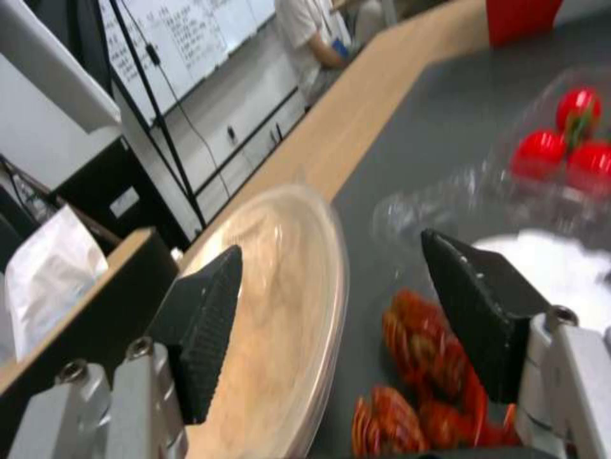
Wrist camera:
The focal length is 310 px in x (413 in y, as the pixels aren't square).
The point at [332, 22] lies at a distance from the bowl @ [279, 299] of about 1780 millimetres.
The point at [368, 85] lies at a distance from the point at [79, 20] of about 850 millimetres.
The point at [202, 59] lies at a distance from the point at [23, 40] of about 1565 millimetres.
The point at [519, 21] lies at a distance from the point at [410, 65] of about 154 millimetres.
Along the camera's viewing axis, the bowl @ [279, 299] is 247 millimetres out.
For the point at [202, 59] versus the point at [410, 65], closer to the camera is the point at [410, 65].
